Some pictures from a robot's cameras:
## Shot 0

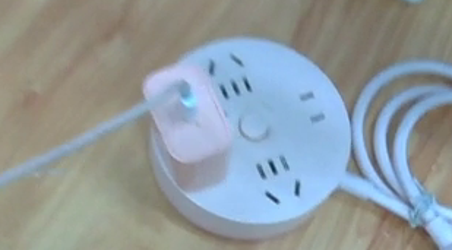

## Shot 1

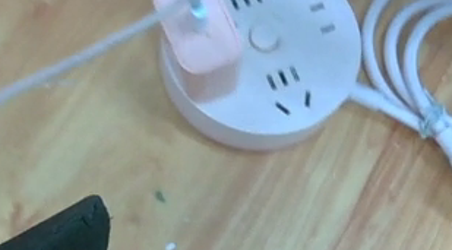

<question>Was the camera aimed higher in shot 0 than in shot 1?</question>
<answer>Yes</answer>
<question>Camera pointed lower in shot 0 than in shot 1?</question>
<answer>No</answer>
